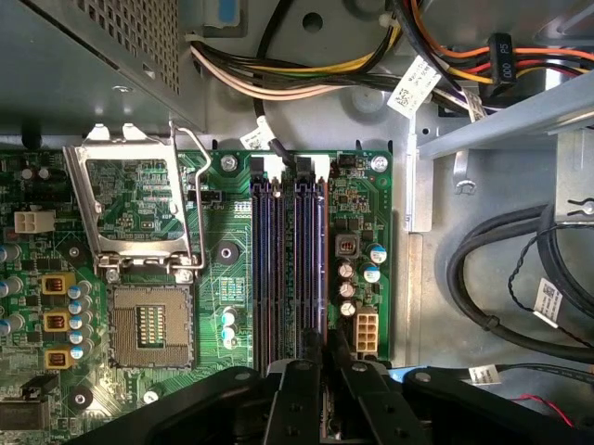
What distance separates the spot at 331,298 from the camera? Roughly 0.174 m.
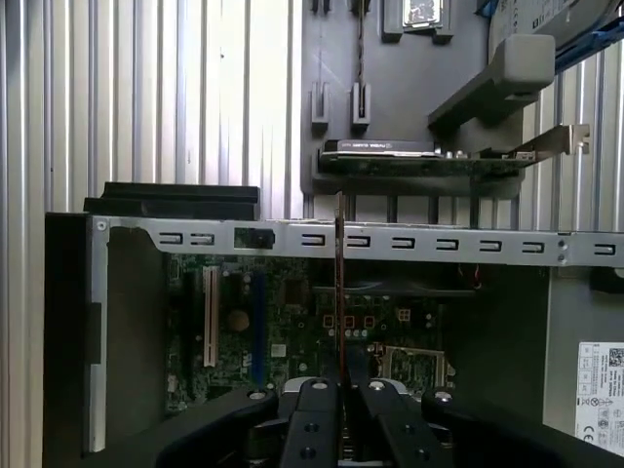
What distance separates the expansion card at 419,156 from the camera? Roughly 0.279 m.
